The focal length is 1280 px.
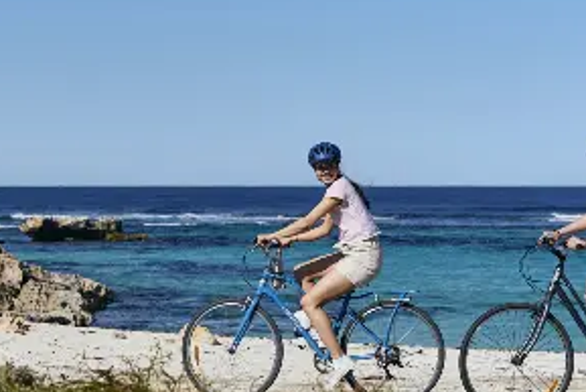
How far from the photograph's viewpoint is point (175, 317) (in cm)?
2902

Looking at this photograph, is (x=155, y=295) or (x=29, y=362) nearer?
(x=29, y=362)

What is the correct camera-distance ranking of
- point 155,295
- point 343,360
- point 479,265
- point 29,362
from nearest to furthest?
point 343,360 < point 29,362 < point 155,295 < point 479,265

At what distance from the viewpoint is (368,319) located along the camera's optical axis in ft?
35.8

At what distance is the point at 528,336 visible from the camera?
34.9 feet

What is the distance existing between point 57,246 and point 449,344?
38.6 metres

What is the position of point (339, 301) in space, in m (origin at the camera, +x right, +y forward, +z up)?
(0.39, 10.93, -0.89)

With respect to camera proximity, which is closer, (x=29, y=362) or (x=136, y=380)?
(x=136, y=380)

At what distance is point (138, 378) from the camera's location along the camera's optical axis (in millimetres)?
7055

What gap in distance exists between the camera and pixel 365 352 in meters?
11.0

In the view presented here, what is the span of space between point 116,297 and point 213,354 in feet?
75.1

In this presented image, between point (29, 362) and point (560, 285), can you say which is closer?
point (560, 285)

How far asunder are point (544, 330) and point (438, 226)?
70680 mm

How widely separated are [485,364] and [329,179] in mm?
1974

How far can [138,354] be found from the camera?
1588 centimetres

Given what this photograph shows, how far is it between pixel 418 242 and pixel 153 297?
29434mm

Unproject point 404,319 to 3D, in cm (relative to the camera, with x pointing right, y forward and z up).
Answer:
(93, 1096, -104)

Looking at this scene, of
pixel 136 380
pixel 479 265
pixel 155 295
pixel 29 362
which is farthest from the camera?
pixel 479 265

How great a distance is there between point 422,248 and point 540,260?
8985 millimetres

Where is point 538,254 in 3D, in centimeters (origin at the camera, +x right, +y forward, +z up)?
(1004, 5381, -240)

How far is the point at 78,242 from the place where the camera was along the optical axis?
205 feet

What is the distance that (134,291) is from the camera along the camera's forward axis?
118ft

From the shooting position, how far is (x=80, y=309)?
26413mm
